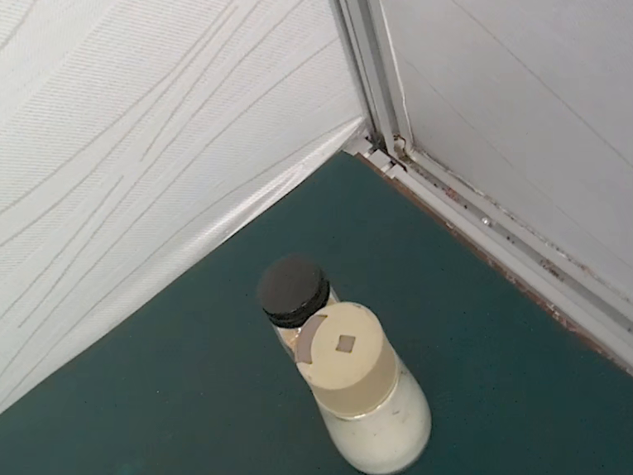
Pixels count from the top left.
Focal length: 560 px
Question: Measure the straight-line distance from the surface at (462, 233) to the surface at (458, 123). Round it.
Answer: Somewhere around 9 centimetres.

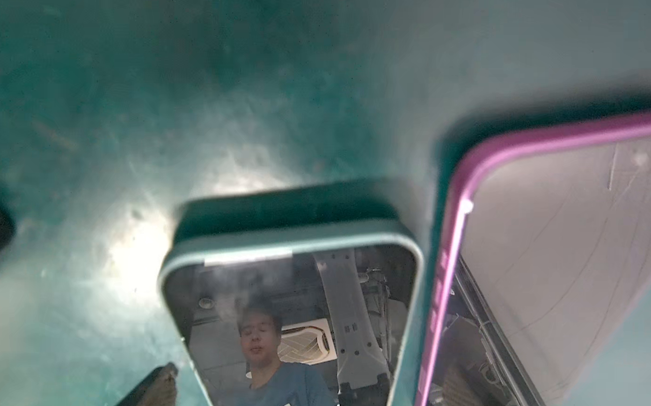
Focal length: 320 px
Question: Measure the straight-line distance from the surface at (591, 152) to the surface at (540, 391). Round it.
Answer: Somewhere around 12 centimetres.

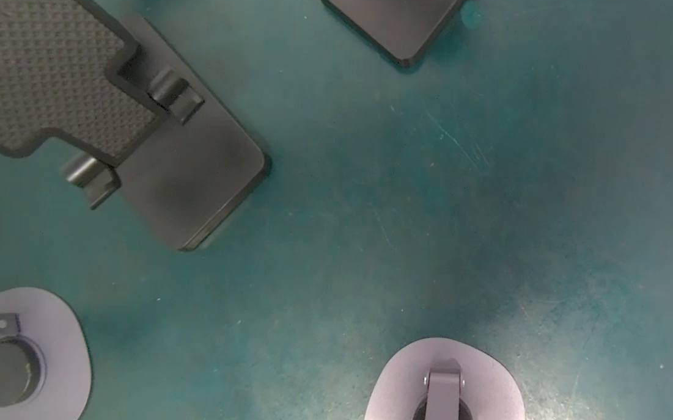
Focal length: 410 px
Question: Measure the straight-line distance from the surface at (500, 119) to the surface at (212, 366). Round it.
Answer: Somewhere around 20 centimetres.

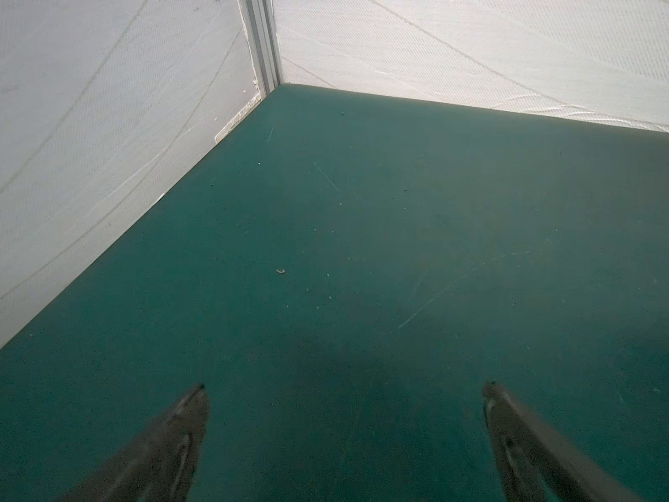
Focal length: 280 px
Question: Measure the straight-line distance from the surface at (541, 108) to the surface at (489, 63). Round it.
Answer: Somewhere around 9 centimetres.

